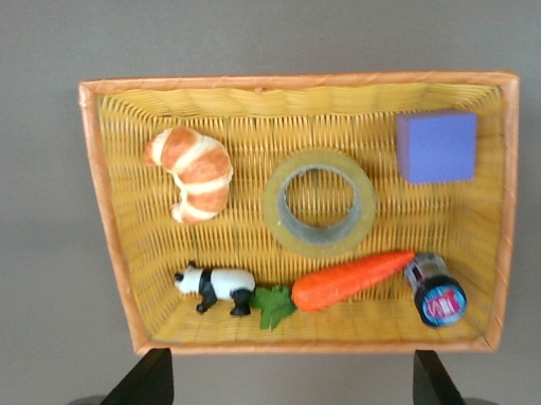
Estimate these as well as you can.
[request] Give the lateral move that would center the gripper on the purple block near (436, 141). (Unit: centimeters)
[reply] 11.7 right
[request] Nearest to the fingers out of the basket near (267, 118) and the tape near (307, 240)?
[reply] tape
[request] What's the depth to the purple block near (436, 141) in centimeters? Just the number.
[reply] 37.4
